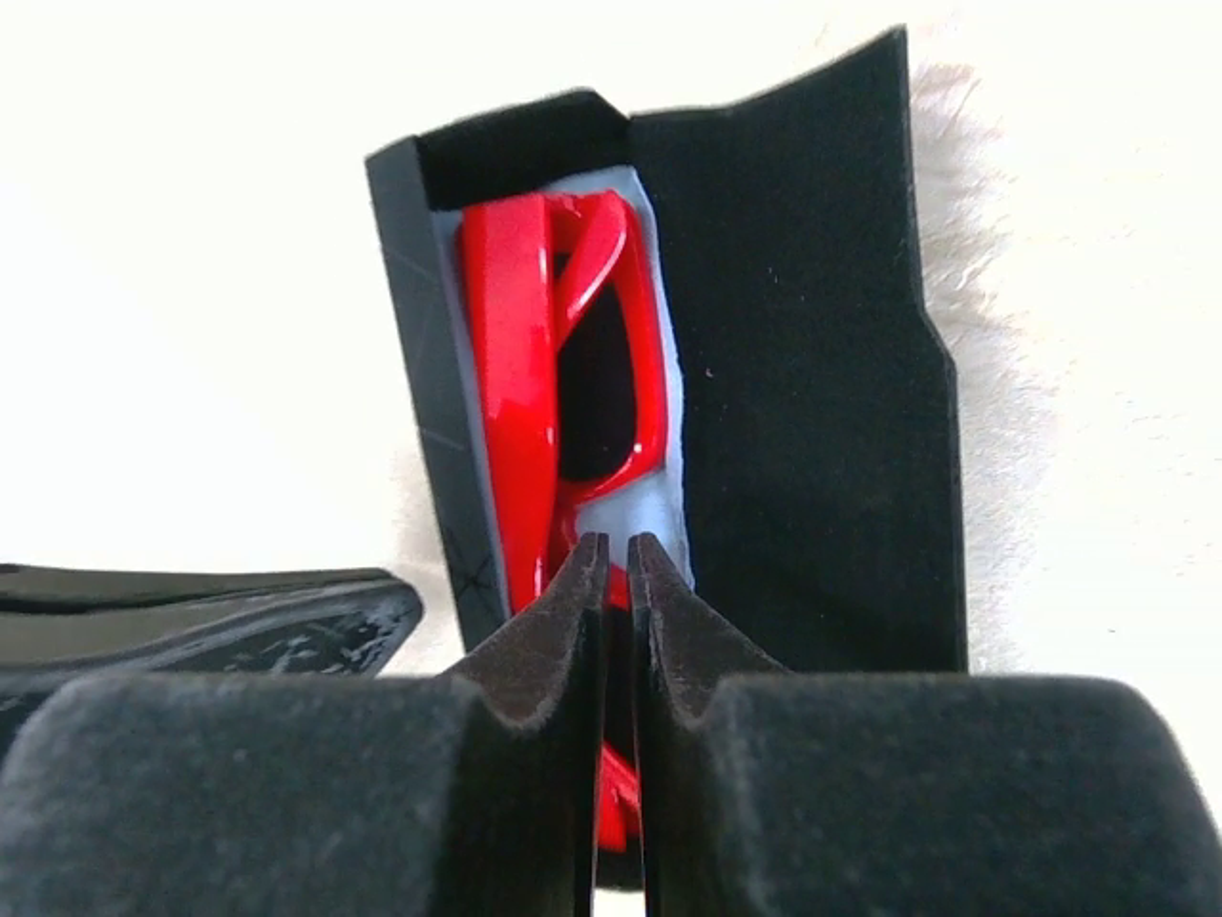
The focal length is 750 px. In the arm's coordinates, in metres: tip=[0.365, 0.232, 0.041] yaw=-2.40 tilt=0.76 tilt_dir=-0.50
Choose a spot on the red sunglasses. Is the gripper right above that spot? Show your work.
Red sunglasses: pixel (508, 363)
Spot straight below the gripper: (655, 514)
Gap right in the image ≈ -0.020 m
Gap up in the image ≈ 0.036 m
Image right, in the arm's axes = (cos(yaw), sin(yaw)) = (cos(-2.40), sin(-2.40)) = (-0.737, -0.675)
Image up, in the arm's axes = (-sin(yaw), cos(yaw)) = (0.675, -0.737)
Move = gap right × image right + gap up × image up = -0.020 × (-0.737, -0.675) + 0.036 × (0.675, -0.737) = (0.039, -0.013) m
Target = tip + move = (0.365, 0.232) + (0.039, -0.013) = (0.404, 0.219) m
Distance to move = √(0.039² + (-0.013)²) = 0.041 m
Lined up (within 0.02 m)? 0.041 ≥ 0.02, so no
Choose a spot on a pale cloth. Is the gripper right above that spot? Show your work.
Pale cloth: pixel (646, 512)
Spot straight below the gripper: (655, 514)
Gap right in the image ≈ 0.004 m
Gap up in the image ≈ 0.006 m
Image right, in the arm's axes = (cos(yaw), sin(yaw)) = (cos(-2.40), sin(-2.40)) = (-0.737, -0.675)
Image up, in the arm's axes = (-sin(yaw), cos(yaw)) = (0.675, -0.737)
Move = gap right × image right + gap up × image up = 0.004 × (-0.737, -0.675) + 0.006 × (0.675, -0.737) = (0.001, -0.007) m
Target = tip + move = (0.365, 0.232) + (0.001, -0.007) = (0.366, 0.225) m
Distance to move = √(0.001² + (-0.007)²) = 0.007 m
Lined up (within 0.02 m)? 0.007 < 0.02, so yes
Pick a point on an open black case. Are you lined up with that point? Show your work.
Open black case: pixel (800, 383)
Spot straight below the gripper: (655, 514)
Gap right in the image ≈ 0.034 m
Gap up in the image ≈ 0.033 m
Image right, in the arm's axes = (cos(yaw), sin(yaw)) = (cos(-2.40), sin(-2.40)) = (-0.737, -0.675)
Image up, in the arm's axes = (-sin(yaw), cos(yaw)) = (0.675, -0.737)
Move = gap right × image right + gap up × image up = 0.034 × (-0.737, -0.675) + 0.033 × (0.675, -0.737) = (-0.003, -0.047) m
Target = tip + move = (0.365, 0.232) + (-0.003, -0.047) = (0.362, 0.185) m
Distance to move = √((-0.003)² + (-0.047)²) = 0.047 m
Lined up (within 0.02 m)? 0.047 ≥ 0.02, so no
